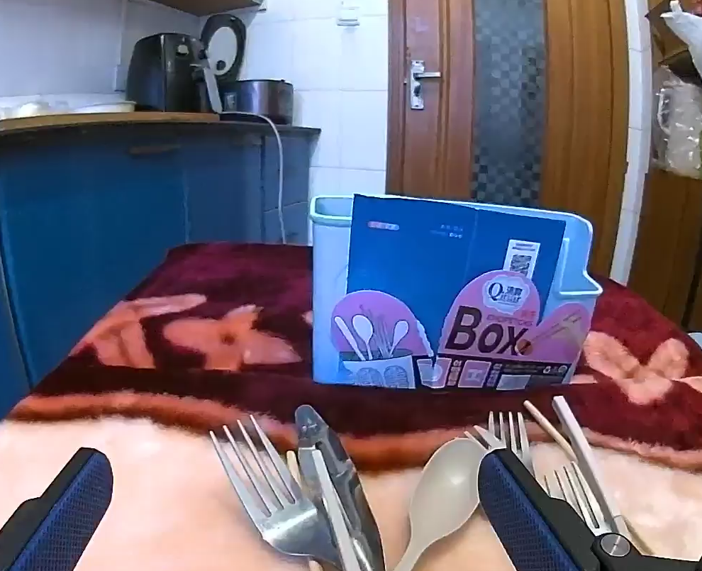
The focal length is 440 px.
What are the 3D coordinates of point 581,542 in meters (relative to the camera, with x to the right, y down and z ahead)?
(0.046, 0.048, 0.065)

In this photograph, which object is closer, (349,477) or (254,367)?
(349,477)

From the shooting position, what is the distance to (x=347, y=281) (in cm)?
23.7

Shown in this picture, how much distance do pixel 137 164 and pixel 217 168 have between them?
0.295 m

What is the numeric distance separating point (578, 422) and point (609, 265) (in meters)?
1.427

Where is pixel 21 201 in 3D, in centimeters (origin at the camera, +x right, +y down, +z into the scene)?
(-47.4, -13.6, 50.1)

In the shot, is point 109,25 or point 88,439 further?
point 109,25

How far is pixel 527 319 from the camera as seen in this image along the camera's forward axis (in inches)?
9.61

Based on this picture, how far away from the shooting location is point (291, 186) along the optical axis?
146.7 centimetres

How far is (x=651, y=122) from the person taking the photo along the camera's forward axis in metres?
1.128

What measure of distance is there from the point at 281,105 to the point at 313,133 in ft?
0.615

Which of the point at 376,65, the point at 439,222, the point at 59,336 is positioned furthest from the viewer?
the point at 376,65

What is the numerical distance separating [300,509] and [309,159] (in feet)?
5.091

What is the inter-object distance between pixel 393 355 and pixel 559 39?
1.501m

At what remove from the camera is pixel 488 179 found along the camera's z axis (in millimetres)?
1442

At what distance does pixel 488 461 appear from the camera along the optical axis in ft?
0.335

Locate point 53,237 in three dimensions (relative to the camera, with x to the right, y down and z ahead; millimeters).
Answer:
(-462, -87, 571)

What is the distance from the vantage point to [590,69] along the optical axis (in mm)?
1218

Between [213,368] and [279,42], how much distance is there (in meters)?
1.562

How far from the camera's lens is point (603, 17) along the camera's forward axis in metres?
1.135

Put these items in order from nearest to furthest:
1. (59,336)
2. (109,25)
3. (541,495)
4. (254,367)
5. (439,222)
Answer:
(541,495)
(439,222)
(254,367)
(59,336)
(109,25)

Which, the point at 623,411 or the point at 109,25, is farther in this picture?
the point at 109,25

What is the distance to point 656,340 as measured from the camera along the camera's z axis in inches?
13.78
